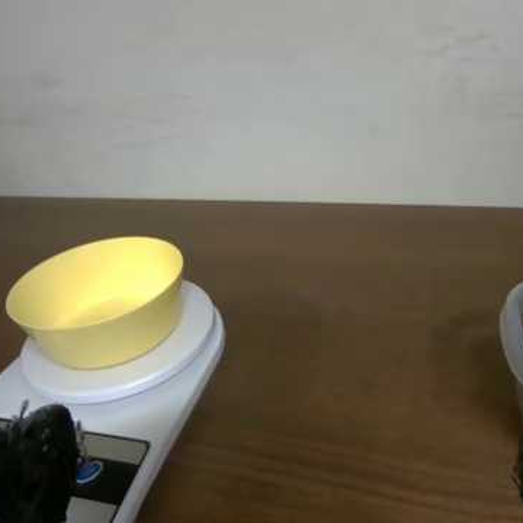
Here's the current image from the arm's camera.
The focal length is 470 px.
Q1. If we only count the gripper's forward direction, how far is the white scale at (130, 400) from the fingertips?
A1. 173 millimeters

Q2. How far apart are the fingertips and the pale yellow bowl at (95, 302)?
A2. 333 millimeters

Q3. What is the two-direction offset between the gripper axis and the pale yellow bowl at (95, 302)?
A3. left 172 millimeters, down 118 millimeters

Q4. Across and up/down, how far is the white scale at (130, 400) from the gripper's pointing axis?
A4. left 117 millimeters, down 143 millimeters

